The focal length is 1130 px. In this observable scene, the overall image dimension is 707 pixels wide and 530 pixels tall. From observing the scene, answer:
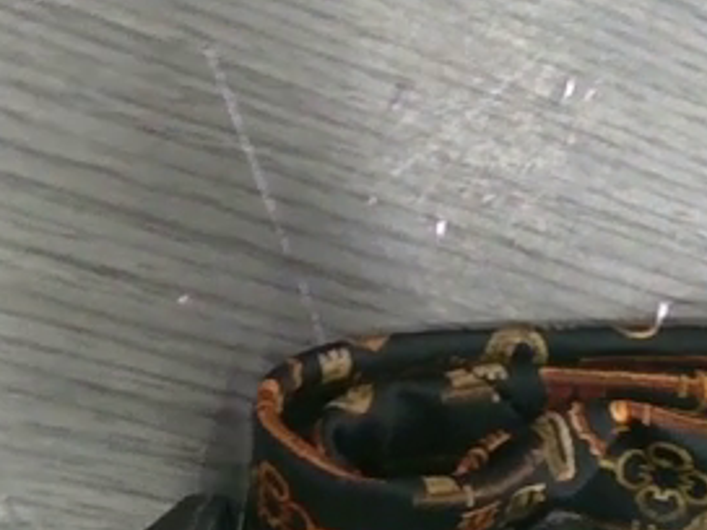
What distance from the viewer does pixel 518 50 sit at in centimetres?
13.5

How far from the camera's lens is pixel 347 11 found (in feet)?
0.425

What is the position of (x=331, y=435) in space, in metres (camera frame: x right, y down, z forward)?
(-0.003, 0.020, 0.132)

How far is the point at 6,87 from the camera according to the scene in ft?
0.411

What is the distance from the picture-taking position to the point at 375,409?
0.135 metres

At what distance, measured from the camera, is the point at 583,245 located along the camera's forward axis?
0.145 meters

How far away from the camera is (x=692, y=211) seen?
5.79 inches

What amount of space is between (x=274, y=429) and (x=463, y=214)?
0.122 feet

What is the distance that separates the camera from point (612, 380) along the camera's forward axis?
14.4 centimetres

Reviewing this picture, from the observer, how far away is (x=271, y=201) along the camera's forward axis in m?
0.135

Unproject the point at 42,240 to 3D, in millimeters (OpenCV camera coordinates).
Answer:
(-36, -3, 131)

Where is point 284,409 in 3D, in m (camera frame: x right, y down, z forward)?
(-0.008, 0.017, 0.131)

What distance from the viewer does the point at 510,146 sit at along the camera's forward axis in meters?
0.139

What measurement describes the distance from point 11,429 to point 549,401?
6.7 cm

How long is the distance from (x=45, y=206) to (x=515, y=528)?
0.218 feet

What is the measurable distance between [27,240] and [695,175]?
0.083 m
